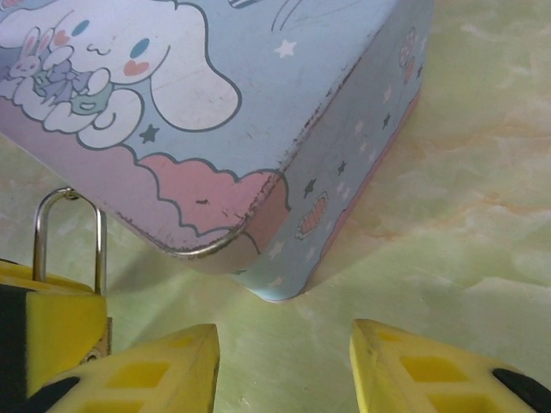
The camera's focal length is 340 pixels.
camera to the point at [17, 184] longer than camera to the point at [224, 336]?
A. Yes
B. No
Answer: A. Yes
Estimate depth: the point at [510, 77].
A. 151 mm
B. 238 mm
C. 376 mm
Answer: A. 151 mm
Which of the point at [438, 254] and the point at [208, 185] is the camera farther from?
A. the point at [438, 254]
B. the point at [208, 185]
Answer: A. the point at [438, 254]
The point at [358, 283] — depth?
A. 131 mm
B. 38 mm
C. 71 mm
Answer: A. 131 mm
